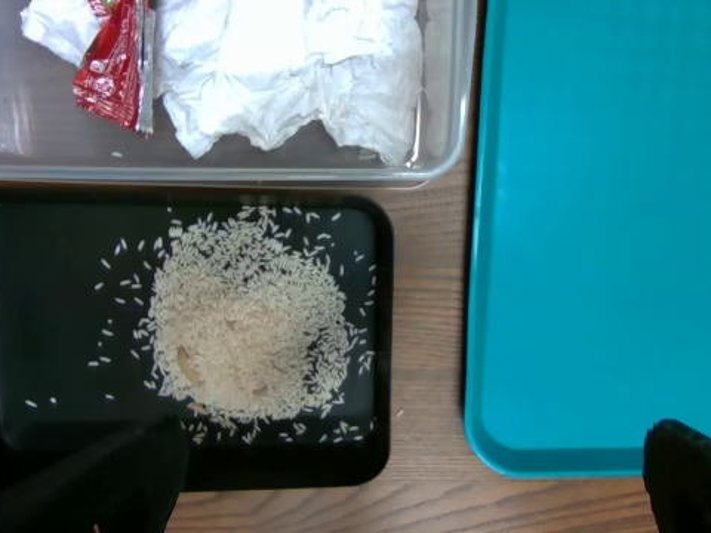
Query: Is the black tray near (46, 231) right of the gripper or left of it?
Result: It's left for the black tray near (46, 231).
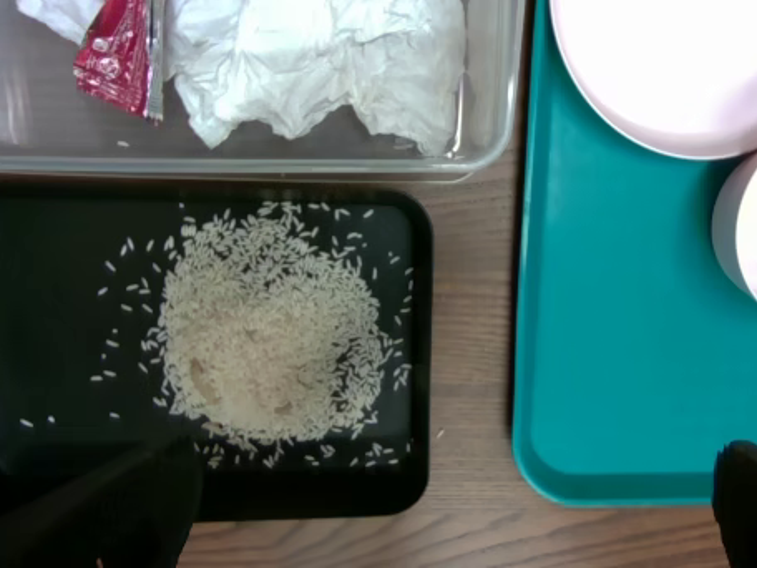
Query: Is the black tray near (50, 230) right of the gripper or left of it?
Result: It's left for the black tray near (50, 230).
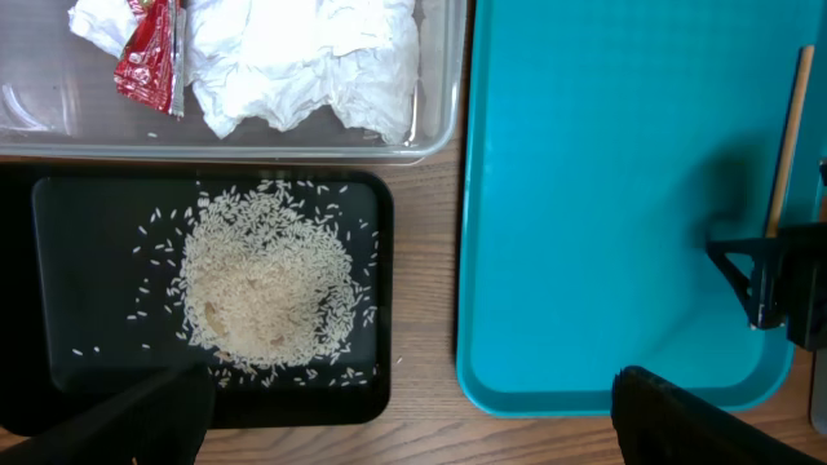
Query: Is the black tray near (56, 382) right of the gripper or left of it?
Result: It's left for the black tray near (56, 382).
